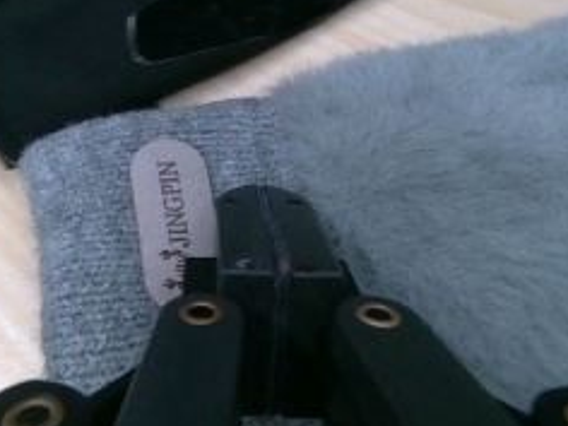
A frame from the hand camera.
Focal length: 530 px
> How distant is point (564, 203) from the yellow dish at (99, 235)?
Not visible.
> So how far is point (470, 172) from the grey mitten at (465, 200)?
0.008 meters.
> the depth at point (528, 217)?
0.122 meters.
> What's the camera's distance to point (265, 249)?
0.084 meters.
